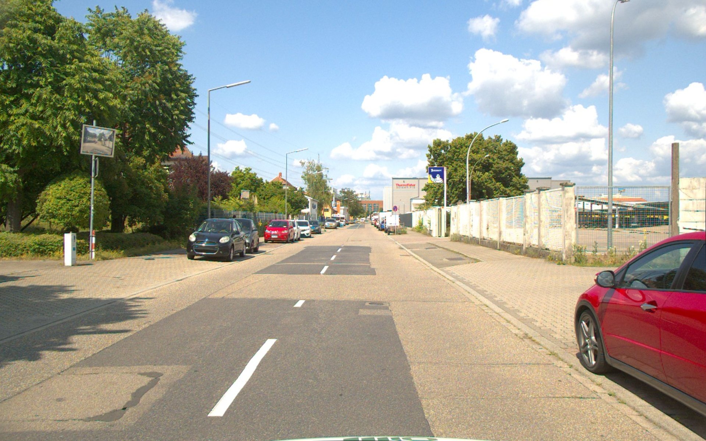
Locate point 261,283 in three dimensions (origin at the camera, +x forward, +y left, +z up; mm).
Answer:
(14073, 2312, -1497)

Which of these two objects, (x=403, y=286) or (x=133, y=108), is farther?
(x=133, y=108)

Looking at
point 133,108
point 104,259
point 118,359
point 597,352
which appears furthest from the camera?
point 133,108

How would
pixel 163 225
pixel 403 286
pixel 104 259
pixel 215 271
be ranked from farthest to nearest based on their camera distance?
pixel 163 225
pixel 104 259
pixel 215 271
pixel 403 286

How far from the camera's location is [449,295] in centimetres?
1194

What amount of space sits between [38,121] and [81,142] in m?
5.22

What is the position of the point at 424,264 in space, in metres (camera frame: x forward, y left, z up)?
(20.84, -2.31, -1.59)

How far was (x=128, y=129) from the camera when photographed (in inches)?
1091

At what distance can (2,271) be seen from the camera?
50.8 ft

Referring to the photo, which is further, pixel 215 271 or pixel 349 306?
pixel 215 271

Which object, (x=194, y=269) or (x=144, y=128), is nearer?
(x=194, y=269)

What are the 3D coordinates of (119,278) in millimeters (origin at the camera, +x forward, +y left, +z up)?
(15080, 6079, -1484)

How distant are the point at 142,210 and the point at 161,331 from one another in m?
20.3

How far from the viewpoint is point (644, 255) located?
5.39m

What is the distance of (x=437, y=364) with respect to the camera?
249 inches

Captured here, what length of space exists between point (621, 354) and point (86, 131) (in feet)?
60.2

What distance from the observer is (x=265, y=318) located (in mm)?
9194

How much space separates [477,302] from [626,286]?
222 inches

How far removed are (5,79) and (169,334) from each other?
1671cm

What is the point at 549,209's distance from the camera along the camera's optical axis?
67.1ft

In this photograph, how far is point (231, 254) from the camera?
881 inches

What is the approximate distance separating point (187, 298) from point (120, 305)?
4.00 feet

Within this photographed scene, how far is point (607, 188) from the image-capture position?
17944mm
